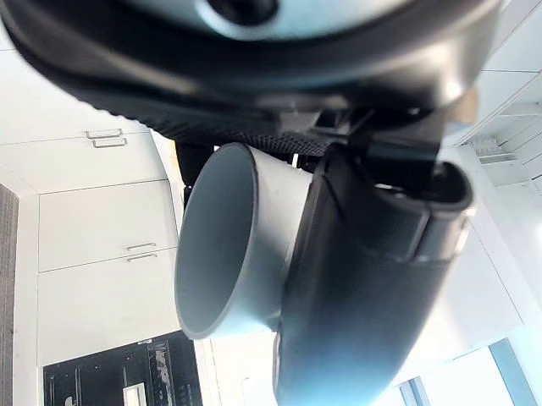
depth of pixel (373,70)
A: 51 mm
B: 109 mm
A
Estimate the distance from the camera to pixel (474,48).
A: 36 mm
B: 112 mm
C: 52 mm
D: 77 mm
C
Pixel (269,331) nearer to the lens than pixel (334,125)?
A: No
B: Yes
A
